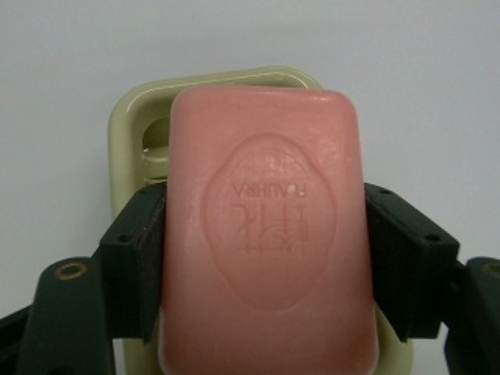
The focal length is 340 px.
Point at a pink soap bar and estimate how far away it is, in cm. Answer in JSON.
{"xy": [267, 302], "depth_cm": 7.1}
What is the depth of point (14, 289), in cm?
13.5
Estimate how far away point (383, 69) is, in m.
0.179
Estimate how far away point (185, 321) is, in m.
0.071
